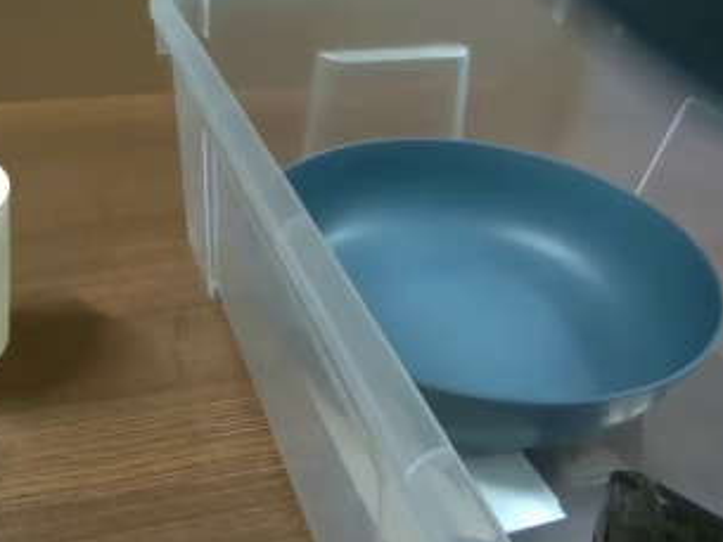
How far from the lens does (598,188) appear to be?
396 millimetres

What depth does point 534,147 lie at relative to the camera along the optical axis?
1.678ft

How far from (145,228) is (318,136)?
113 mm

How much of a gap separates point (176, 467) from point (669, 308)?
0.703 ft

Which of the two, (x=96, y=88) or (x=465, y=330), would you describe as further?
(x=96, y=88)

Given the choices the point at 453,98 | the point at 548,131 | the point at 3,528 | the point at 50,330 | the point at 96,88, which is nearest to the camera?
the point at 3,528

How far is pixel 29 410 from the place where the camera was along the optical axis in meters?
0.30

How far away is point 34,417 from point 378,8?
0.28m

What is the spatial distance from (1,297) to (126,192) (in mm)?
160

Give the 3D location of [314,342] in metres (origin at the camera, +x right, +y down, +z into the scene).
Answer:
(-0.011, 0.016, 0.176)

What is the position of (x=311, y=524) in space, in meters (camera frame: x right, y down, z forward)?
(-0.019, 0.090, 0.279)

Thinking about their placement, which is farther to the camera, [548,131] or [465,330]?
[548,131]

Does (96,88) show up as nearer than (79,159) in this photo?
No

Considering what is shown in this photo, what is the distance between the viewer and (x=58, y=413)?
1.005ft

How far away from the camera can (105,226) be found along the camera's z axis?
423 millimetres

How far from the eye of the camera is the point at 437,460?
0.14 meters

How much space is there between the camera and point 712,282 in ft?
1.08

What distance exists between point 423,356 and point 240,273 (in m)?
0.09

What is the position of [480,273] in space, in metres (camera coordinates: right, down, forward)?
(0.056, 0.001, 0.390)

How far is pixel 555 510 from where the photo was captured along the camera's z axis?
1.001 ft

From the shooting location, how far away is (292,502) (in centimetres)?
28.9

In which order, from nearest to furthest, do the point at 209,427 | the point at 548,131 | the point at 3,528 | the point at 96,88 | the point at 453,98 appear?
the point at 3,528 → the point at 209,427 → the point at 453,98 → the point at 548,131 → the point at 96,88

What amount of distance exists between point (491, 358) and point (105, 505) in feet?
0.58
